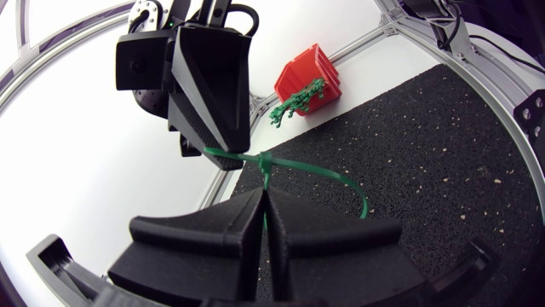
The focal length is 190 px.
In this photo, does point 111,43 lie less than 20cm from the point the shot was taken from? nope
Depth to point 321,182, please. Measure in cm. 30.7cm
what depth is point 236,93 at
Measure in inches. 4.3in
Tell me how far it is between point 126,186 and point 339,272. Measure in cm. 55.6cm
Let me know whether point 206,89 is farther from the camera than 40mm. yep
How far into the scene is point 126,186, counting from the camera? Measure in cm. 41.5cm
